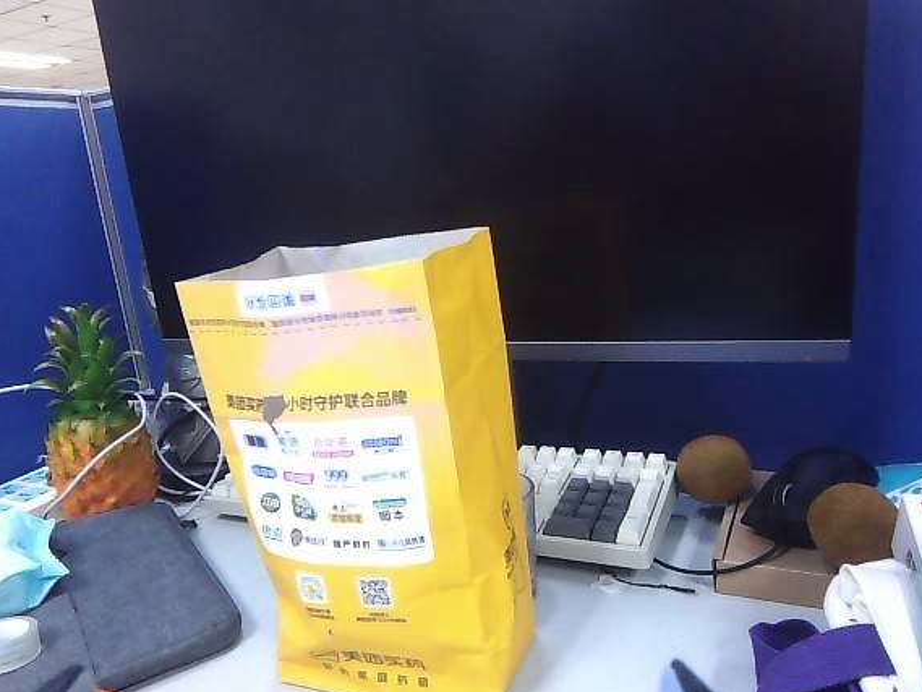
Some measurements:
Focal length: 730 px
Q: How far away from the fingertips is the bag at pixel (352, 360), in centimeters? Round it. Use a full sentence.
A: Measured from the fingertips, the bag at pixel (352, 360) is 29 cm away.
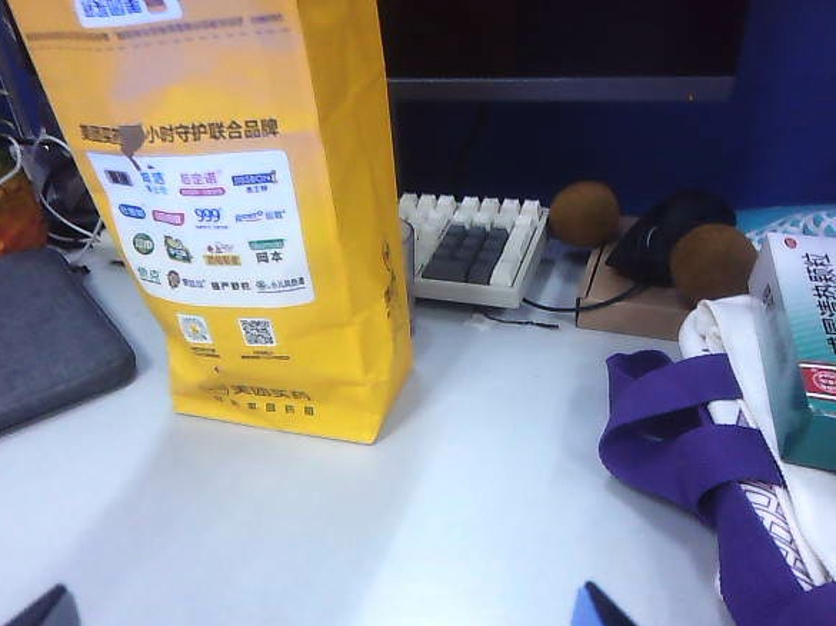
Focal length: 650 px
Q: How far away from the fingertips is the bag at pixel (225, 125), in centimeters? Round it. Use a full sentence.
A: Measured from the fingertips, the bag at pixel (225, 125) is 26 cm away.
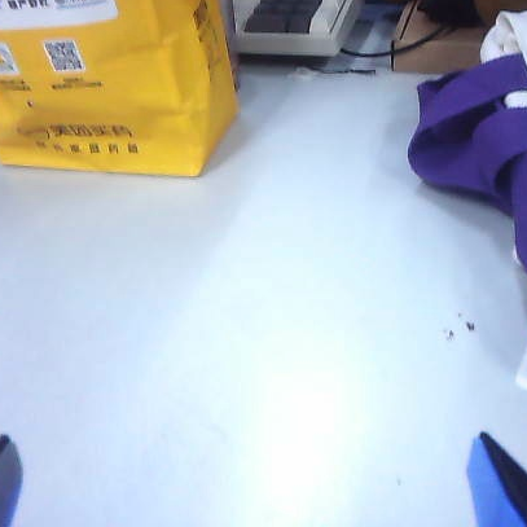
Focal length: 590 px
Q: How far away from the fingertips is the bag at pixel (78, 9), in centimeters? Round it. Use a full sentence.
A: Measured from the fingertips, the bag at pixel (78, 9) is 29 cm away.
